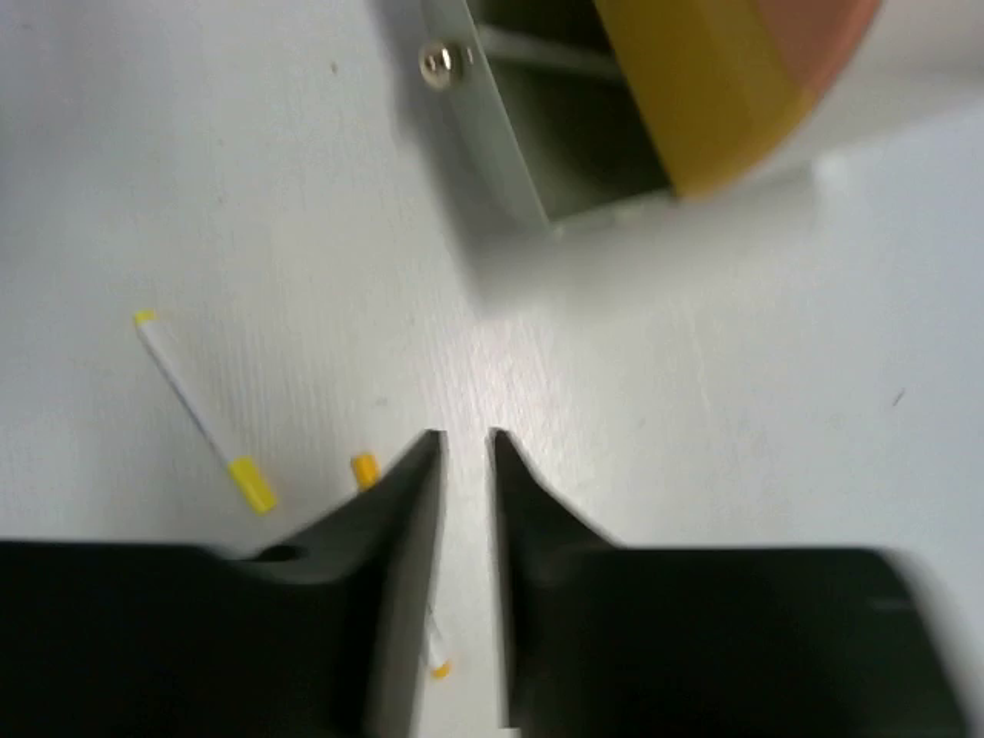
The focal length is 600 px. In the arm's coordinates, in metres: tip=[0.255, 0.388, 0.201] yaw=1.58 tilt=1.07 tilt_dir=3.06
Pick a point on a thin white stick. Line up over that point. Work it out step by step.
Thin white stick: pixel (537, 46)
Spot straight below the gripper: (422, 466)
Offset right in the picture ≈ 0.055 m
Offset up in the picture ≈ 0.235 m
Picture right, in the arm's axes = (cos(yaw), sin(yaw)) = (cos(1.58), sin(1.58)) = (-0.009, 1.000)
Picture up, in the arm's axes = (-sin(yaw), cos(yaw)) = (-1.000, -0.009)
Move = offset right × picture right + offset up × picture up = 0.055 × (-0.009, 1.000) + 0.235 × (-1.000, -0.009) = (-0.235, 0.053) m
Goal = tip + move = (0.255, 0.388) + (-0.235, 0.053) = (0.020, 0.441) m
Distance to move = √((-0.235)² + 0.053²) = 0.241 m
Lined up already (within 0.02 m)? 0.241 ≥ 0.02, so no
